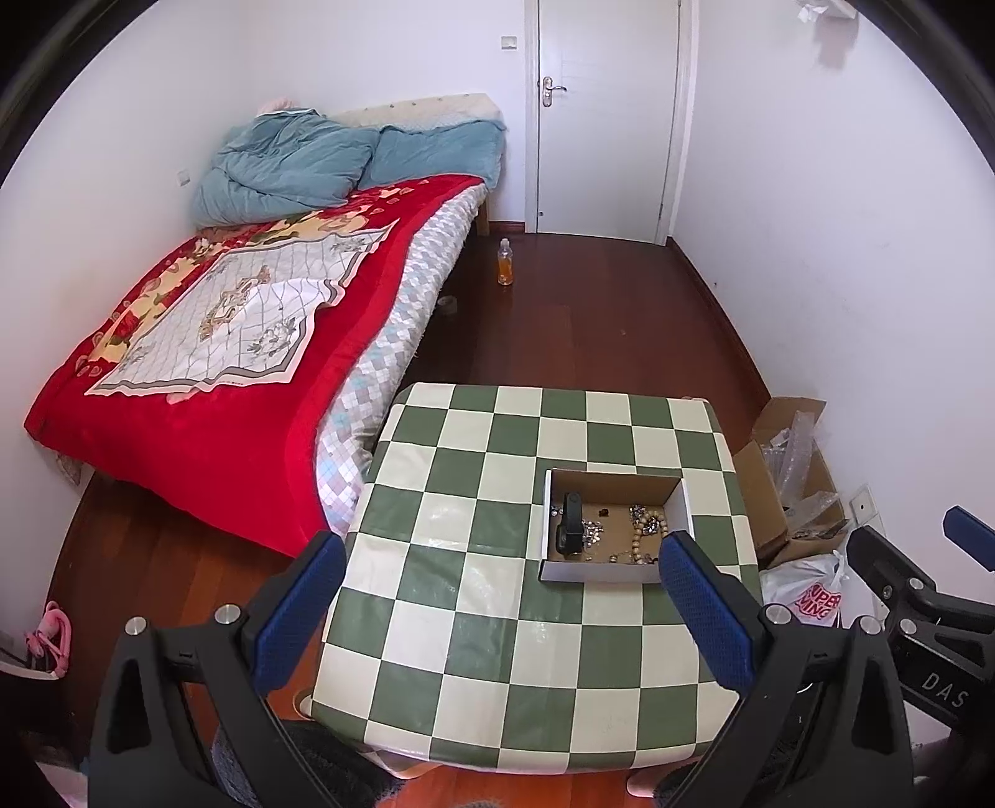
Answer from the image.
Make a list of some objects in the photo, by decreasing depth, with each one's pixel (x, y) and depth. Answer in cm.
1. blue pillow: [475, 148]; 160.7 cm
2. brown cardboard box: [764, 510]; 77.0 cm
3. bed: [248, 381]; 58.5 cm
4. brown cardboard box: [607, 498]; 49.1 cm
5. black plastic object: [569, 532]; 43.0 cm

